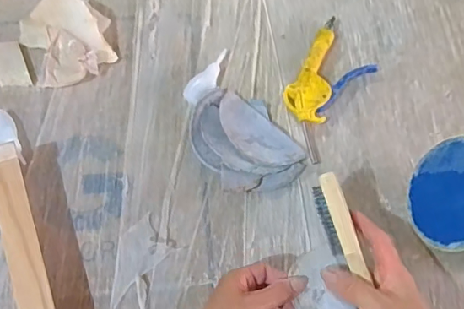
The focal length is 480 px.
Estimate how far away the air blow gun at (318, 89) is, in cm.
58.9
